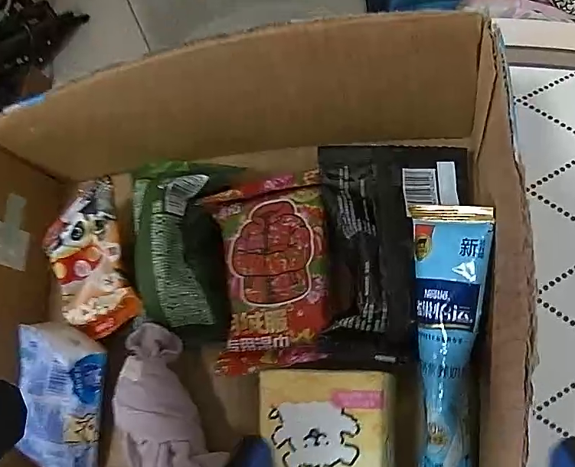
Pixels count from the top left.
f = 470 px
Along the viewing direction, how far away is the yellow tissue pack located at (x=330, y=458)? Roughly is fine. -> 8 in
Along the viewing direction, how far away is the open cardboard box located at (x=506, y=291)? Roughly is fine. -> 6 in
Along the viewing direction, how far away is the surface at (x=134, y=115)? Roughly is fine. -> 11 in
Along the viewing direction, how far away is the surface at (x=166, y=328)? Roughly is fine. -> 11 in
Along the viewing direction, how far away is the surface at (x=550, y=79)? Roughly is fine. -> 11 in
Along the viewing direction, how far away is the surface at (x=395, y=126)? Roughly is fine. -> 10 in
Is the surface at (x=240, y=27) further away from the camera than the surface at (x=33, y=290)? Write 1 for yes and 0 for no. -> 1
